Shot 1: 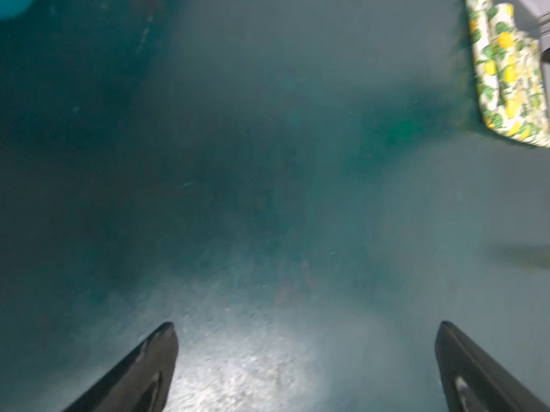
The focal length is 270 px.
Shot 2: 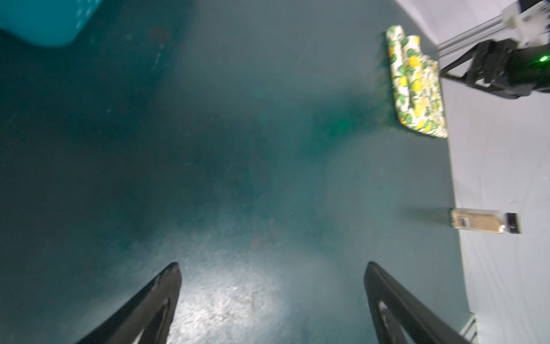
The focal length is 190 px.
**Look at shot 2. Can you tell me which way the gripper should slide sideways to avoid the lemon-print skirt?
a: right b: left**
b

